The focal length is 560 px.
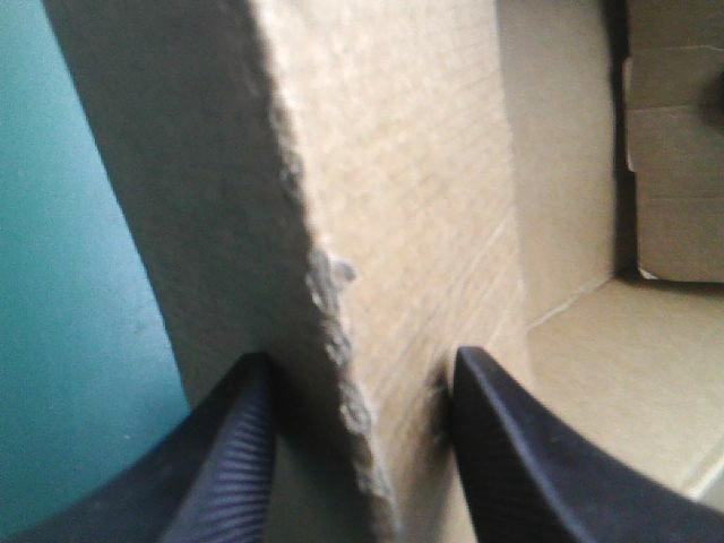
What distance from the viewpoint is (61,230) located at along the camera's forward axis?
0.381 meters

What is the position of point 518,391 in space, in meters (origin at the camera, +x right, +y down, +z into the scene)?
(0.027, 0.025, 0.095)

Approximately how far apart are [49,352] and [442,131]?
1.033ft

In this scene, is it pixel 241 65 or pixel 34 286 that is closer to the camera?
pixel 241 65

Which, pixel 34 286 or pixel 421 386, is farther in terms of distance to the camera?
pixel 34 286

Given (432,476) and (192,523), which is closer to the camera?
(192,523)

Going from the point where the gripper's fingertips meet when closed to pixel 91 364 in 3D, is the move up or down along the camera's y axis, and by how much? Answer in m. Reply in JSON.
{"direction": "down", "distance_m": 0.044}

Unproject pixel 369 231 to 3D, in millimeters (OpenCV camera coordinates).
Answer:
(2, -2, 101)

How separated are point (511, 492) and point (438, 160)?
0.243 ft

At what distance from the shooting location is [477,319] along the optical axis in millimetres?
147

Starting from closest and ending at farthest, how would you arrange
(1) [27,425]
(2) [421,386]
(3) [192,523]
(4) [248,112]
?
(3) [192,523], (4) [248,112], (2) [421,386], (1) [27,425]

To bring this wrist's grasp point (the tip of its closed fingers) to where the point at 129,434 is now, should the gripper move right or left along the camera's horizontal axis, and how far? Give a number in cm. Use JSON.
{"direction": "left", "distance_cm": 14.0}

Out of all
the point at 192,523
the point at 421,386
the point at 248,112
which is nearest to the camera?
the point at 192,523

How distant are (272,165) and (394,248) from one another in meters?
0.032

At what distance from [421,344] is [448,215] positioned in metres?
0.034

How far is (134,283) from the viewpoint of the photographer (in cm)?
38.1

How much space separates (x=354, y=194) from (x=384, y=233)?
0.012 m

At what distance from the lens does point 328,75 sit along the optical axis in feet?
0.301

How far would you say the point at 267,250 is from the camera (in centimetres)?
9.7

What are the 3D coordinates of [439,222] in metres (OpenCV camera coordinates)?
(0.019, -0.005, 0.128)

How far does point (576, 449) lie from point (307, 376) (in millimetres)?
47

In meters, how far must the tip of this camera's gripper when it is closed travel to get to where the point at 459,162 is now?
0.062

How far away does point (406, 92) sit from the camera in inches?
4.57

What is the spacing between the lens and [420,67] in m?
0.123

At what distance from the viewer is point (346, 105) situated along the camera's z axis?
96mm

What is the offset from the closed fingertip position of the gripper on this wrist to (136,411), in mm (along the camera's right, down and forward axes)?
(-139, 73, 230)

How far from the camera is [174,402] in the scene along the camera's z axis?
1.175ft
